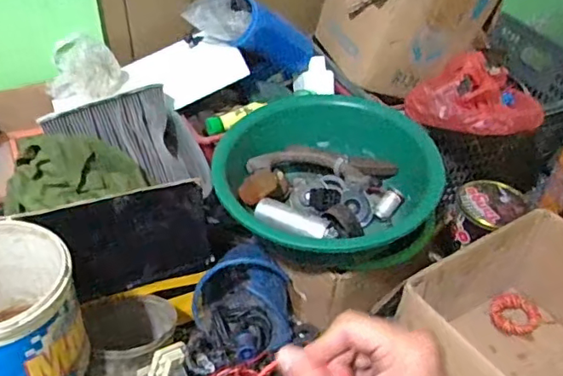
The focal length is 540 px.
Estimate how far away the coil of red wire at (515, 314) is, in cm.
105.0
